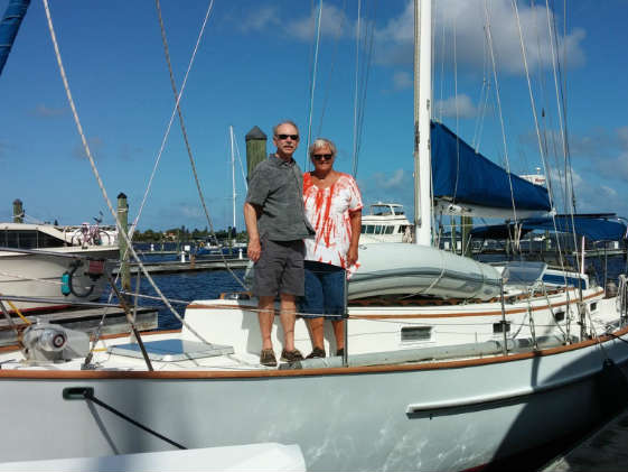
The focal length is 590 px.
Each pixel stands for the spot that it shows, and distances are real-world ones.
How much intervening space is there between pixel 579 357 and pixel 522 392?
1.22m

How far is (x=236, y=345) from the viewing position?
212 inches

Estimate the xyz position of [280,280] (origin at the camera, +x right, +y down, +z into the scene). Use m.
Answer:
(-0.27, 0.36, 4.80)

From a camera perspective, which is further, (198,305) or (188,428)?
(198,305)

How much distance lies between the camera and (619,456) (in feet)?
14.2

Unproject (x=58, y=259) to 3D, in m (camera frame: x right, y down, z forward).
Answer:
(-6.33, 0.58, 15.19)

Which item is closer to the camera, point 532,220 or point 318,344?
point 318,344

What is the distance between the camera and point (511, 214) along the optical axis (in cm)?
914

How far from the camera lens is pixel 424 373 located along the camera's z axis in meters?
4.77

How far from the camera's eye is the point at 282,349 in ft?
16.3

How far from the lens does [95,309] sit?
49.1ft

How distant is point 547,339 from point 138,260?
4.43m

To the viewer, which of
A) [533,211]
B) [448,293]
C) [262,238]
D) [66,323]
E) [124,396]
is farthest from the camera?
[66,323]

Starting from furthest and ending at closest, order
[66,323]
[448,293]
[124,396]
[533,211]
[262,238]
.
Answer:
1. [66,323]
2. [533,211]
3. [448,293]
4. [262,238]
5. [124,396]

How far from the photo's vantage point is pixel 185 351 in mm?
4959

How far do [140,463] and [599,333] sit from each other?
20.9 feet

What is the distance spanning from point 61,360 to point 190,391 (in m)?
1.37

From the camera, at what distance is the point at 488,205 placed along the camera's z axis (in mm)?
8717

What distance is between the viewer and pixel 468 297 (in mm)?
6203

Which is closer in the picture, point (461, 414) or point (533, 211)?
point (461, 414)

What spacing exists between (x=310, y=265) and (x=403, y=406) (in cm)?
139

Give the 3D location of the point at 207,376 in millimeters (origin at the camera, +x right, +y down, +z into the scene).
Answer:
(-702, 929, 3982)

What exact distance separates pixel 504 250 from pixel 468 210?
499 centimetres
